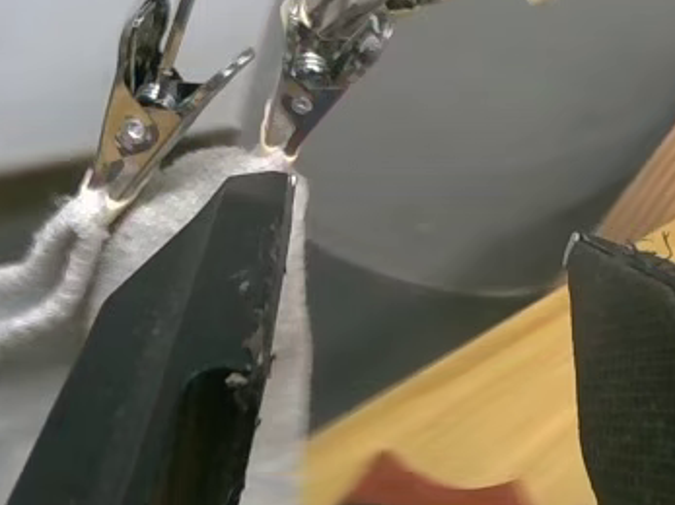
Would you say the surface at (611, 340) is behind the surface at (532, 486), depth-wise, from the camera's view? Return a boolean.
false

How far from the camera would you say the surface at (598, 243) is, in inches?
about 3.9 inches

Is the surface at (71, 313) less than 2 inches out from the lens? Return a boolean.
false

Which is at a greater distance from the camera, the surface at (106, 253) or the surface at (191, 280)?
the surface at (106, 253)

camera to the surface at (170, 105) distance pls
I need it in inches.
about 5.1 inches

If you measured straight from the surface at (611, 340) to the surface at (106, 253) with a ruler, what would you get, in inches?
about 3.2 inches

